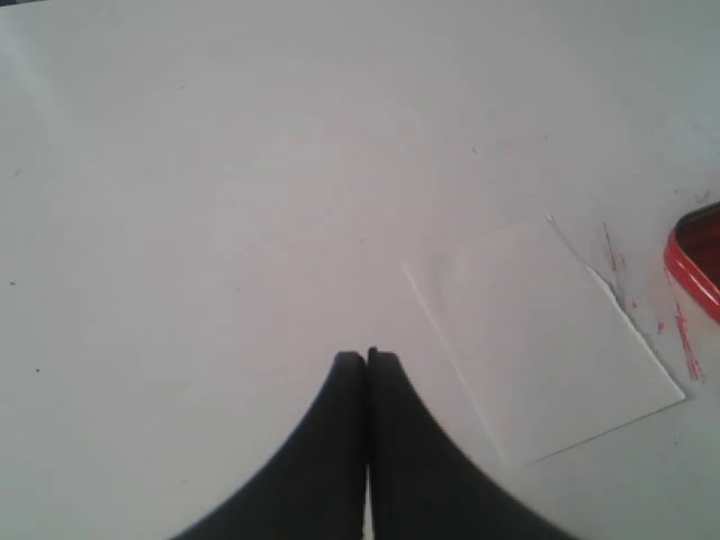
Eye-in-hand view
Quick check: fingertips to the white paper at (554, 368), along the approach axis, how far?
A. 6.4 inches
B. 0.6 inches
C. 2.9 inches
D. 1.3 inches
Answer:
A
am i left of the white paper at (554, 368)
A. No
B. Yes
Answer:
B
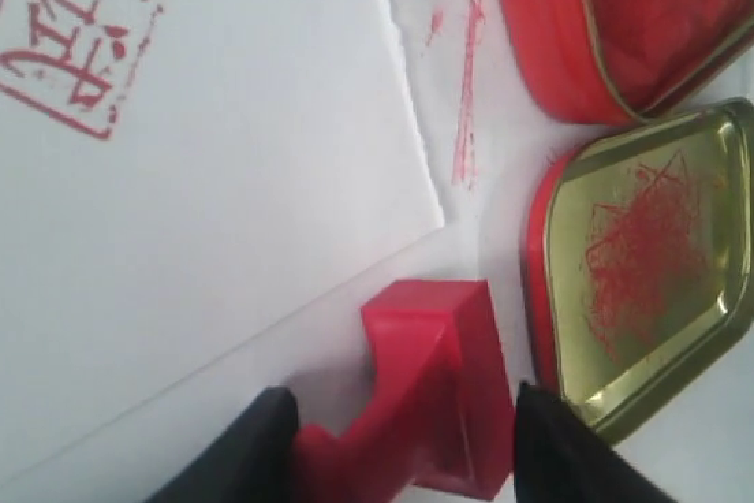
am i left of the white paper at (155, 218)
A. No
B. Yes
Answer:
A
